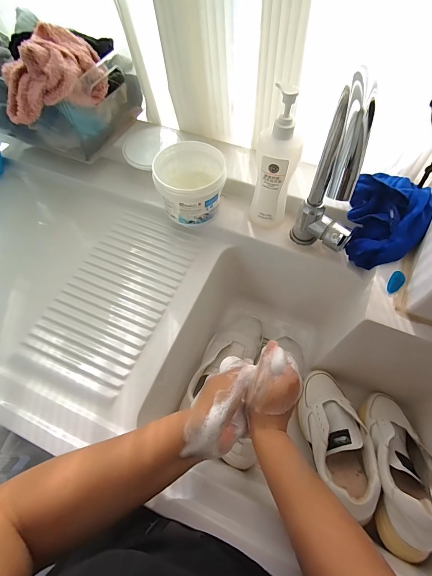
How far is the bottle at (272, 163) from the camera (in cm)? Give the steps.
Endpoints: (295, 87), (260, 226)
Physical size ~ 22.3 cm
Apparent size = sqrt((295 - 260)**2 + (226 - 87)**2) = 143 px
Focal length ~ 310 px
Depth = focal length * physical size / apparent size = 310 * 22.3 / 143 = 48.3 cm
